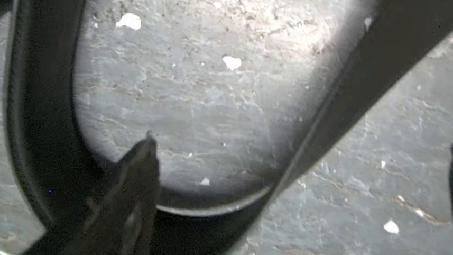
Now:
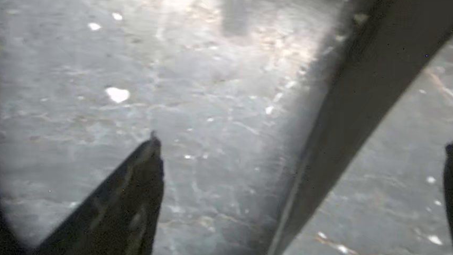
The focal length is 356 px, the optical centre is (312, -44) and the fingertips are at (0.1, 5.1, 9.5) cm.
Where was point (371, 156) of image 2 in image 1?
[448, 126]
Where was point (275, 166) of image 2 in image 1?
[360, 131]
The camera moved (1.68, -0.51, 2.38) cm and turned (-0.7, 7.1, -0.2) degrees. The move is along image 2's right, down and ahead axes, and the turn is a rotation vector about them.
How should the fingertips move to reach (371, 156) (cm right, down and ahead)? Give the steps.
Match in image 1: (448, 126)
Lens distortion: small
With the camera's turn undone = (448, 126) rotated by (0.7, -7.1, 0.2) degrees = (398, 115)
Disparity in y = 115 - 156 = -41 px
Pixels from centre = 115 - (-44) = 159 px
Depth = (focal length * move down - pixels from centre * move ahead) / disparity = (356 * (-0.51) - 159 * 2.38) / (-41) = (-181.56 - 378.42) / (-41) = -559.98 / (-41) = 13.7 cm
Right of the camera ~ 2.3 cm
Down from the camera ~ 7.2 cm
From the fingertips = (right, down, depth) - fingertips = (2.3, 7.2, 13.7) - (0.1, 5.1, 9.5) = (2.2, 2.1, 4.2) cm
Would the fingertips close on that exact spot? no
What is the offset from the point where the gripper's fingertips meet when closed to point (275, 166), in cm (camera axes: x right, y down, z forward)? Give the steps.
Match in image 1: (360, 131)
Lens distortion: small
With the camera's turn undone = (360, 131) rotated by (0.7, -7.1, 0.2) degrees = (315, 124)
Disparity in y = 124 - 166 = -42 px
Pixels from centre = 124 - (-44) = 168 px
Depth = (focal length * move down - pixels from centre * move ahead) / disparity = (356 * (-0.51) - 168 * 2.38) / (-42) = (-181.56 - 399.84) / (-42) = -581.4 / (-42) = 13.8 cm
Right of the camera ~ -1.5 cm
Down from the camera ~ 7.5 cm
From the fingertips = (right, down, depth) - fingertips = (-1.5, 7.5, 13.8) - (0.1, 5.1, 9.5) = (-1.6, 2.4, 4.3) cm
Would the fingertips close on that exact spot? no
